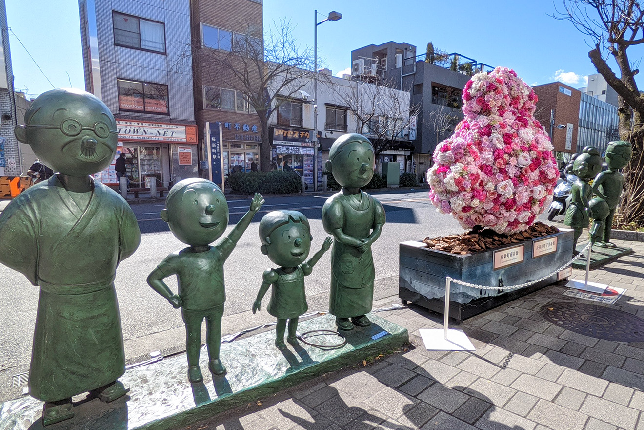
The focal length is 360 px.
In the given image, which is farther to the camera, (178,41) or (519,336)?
(178,41)

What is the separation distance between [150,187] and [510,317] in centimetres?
1771

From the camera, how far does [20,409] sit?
232cm

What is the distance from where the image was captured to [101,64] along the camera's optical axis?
687 inches

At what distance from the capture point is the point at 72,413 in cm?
220

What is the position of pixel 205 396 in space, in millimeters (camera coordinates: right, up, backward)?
(-784, -1218, -2434)

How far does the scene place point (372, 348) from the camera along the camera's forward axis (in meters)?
3.20

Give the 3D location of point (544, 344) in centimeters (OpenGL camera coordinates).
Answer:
(216, -126, -352)

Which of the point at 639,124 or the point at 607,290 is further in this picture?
the point at 639,124

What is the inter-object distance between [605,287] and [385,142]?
22.1 metres

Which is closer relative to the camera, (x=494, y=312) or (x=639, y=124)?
(x=494, y=312)

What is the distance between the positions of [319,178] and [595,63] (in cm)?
1821

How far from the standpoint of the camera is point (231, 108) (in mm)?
21359

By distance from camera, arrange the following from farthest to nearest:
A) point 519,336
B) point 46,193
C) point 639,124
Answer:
point 639,124 > point 519,336 > point 46,193

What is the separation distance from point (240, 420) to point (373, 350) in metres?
1.29

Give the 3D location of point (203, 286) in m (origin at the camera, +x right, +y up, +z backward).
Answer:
(-0.80, -0.48, -2.43)

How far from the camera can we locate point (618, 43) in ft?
27.2

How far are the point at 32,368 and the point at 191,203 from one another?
1.31 meters

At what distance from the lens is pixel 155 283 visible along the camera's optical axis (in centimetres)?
231

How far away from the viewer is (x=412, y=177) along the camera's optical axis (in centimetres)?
2762

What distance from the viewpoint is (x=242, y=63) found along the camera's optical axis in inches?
854

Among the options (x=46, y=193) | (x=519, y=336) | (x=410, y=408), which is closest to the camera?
(x=46, y=193)

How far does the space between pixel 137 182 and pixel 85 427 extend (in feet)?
63.8
